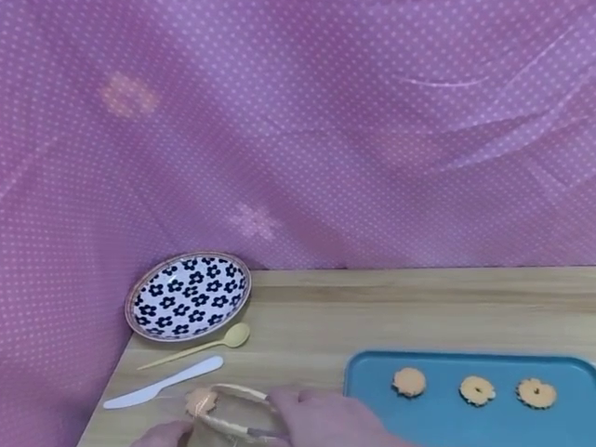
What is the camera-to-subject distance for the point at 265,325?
2.182ft

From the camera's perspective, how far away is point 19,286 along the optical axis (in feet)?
1.668

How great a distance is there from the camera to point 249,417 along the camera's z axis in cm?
56.3

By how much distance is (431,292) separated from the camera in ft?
2.180

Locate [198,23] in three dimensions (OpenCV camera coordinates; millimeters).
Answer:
(-99, -220, 475)

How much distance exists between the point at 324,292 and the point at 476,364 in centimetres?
25.5

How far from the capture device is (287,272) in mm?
769

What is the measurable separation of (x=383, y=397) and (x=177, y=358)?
1.015 feet

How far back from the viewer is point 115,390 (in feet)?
2.037

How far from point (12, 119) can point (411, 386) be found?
1.912ft

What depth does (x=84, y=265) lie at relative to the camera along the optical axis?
62.5cm

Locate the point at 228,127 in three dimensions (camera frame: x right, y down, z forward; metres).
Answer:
(-0.084, -0.128, 0.558)

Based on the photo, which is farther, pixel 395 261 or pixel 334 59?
pixel 395 261

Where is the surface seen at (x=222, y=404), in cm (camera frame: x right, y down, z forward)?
(-10.1, 27.1, 58.2)

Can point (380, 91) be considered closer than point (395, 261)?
Yes

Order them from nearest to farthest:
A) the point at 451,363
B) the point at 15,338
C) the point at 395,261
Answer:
the point at 15,338, the point at 451,363, the point at 395,261

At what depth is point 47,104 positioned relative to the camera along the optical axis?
0.558m

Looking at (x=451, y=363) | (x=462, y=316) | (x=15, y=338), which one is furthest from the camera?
(x=462, y=316)

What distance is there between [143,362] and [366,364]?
1.095 feet

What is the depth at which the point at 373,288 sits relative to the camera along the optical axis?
0.695 meters

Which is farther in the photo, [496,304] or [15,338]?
[496,304]

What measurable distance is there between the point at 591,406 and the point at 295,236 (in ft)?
1.504

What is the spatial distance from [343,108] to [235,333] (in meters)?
0.384
